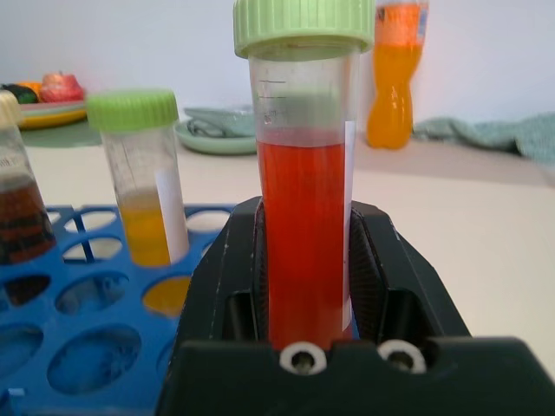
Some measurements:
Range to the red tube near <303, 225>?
~3.5 in
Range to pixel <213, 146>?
~17.9 in
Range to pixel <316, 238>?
~3.5 in
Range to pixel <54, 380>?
~4.0 in
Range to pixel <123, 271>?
~5.8 in
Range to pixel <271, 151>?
~3.4 in
